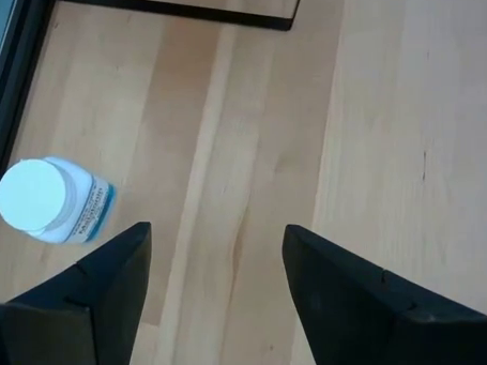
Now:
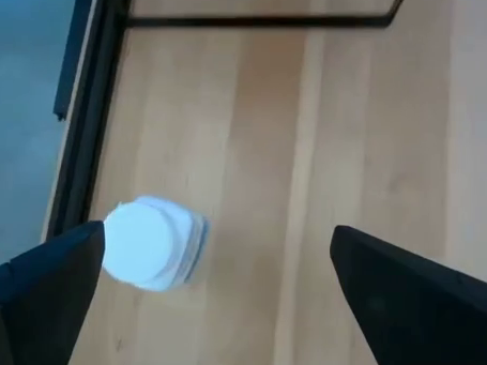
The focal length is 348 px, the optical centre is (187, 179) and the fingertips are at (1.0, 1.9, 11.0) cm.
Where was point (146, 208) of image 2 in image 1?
[45, 163]
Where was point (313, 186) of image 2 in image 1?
[211, 164]
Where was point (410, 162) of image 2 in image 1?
[294, 148]
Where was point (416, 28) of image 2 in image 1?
[313, 33]
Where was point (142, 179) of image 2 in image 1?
[59, 143]
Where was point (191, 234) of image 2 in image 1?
[89, 194]
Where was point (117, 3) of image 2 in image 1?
out of view
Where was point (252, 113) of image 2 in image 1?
[166, 94]
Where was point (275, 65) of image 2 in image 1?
[191, 52]
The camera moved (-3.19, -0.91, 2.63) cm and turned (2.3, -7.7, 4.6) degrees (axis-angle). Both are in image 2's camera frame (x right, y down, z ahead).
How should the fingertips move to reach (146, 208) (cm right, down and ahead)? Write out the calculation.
In image 1: (45, 163)
Lens distortion: small
With the camera's turn undone = (45, 163) rotated by (-2.3, 7.7, -4.6) degrees = (97, 186)
Shift in x = 97 − 146 = -49 px
Pixels from centre = 97 − 187 = -90 px
Depth = (focal length × move right − pixels from centre × move ahead) / shift = (348 × (-3.19) − (-90) × 2.63) / (-49) = (-1110.12 − (-236.7)) / (-49) = -873.42 / (-49) = 17.8 cm
Right of the camera = (x − centre x) × depth / focal length = (146 − 187) × 17.8 / 348 = -2.1 cm
Down from the camera = (y − centre y) × depth / focal length = (208 − 179) × 17.8 / 348 = 1.5 cm
Offset = (right, down, depth) − fingertips = (-2.1, 1.5, 17.8) − (1.0, 1.9, 11.0) = (-3.1, -0.4, 6.8) cm
Is that point where the fingertips would close? no
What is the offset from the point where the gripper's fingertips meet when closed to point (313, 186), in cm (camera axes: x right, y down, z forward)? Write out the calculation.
In image 1: (211, 164)
Lens distortion: small
With the camera's turn undone = (211, 164) rotated by (-2.3, 7.7, -4.6) degrees = (258, 174)
Shift in x = 258 − 313 = -55 px
Pixels from centre = 258 − 187 = 71 px
Depth = (focal length × move right − pixels from centre × move ahead) / shift = (348 × (-3.19) − 71 × 2.63) / (-55) = (-1110.12 − 186.73) / (-55) = -1296.85 / (-55) = 23.6 cm
Right of the camera = (x − centre x) × depth / focal length = (313 − 187) × 23.6 / 348 = 8.5 cm
Down from the camera = (y − centre y) × depth / focal length = (186 − 179) × 23.6 / 348 = 0.5 cm
Offset = (right, down, depth) − fingertips = (8.5, 0.5, 23.6) − (1.0, 1.9, 11.0) = (7.5, -1.4, 12.6) cm
Is that point where the fingertips would close? no
